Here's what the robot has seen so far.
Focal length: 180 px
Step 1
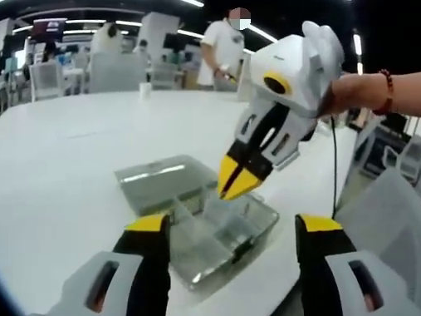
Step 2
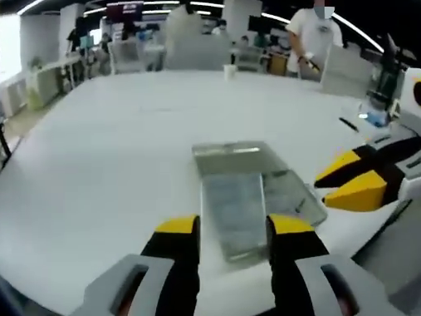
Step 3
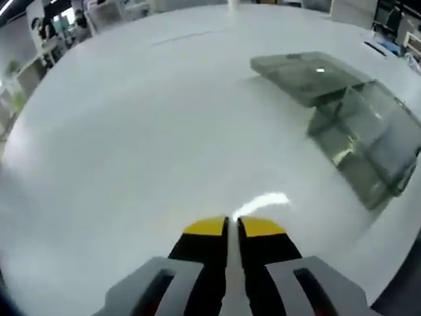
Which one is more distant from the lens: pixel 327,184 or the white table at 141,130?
The white table at 141,130, I'd say.
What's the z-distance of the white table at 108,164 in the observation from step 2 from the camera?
I'd estimate 34.5 cm.
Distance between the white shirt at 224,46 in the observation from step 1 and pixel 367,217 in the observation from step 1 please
About 158.4 cm.
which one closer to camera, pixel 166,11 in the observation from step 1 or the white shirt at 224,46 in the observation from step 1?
Closer: the white shirt at 224,46 in the observation from step 1
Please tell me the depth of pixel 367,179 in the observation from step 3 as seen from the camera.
I'd estimate 10.5 cm.
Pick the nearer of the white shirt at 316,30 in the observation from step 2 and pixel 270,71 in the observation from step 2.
Pretty sure it's the white shirt at 316,30 in the observation from step 2.
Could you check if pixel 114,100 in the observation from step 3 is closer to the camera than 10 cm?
no
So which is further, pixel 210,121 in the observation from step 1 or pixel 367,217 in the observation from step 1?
The farther one is pixel 210,121 in the observation from step 1.
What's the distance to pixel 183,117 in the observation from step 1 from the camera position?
About 69.3 cm from the camera.
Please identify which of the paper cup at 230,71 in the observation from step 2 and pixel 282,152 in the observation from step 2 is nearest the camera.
Closer: pixel 282,152 in the observation from step 2
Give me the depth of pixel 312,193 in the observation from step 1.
The depth is 36.5 cm.
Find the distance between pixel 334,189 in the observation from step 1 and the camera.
The depth is 38.6 cm.
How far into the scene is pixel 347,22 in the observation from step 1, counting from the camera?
The camera is 203.7 cm from pixel 347,22 in the observation from step 1.
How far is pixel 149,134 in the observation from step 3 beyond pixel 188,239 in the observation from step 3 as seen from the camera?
Pixel 149,134 in the observation from step 3 is 10.3 cm farther back.
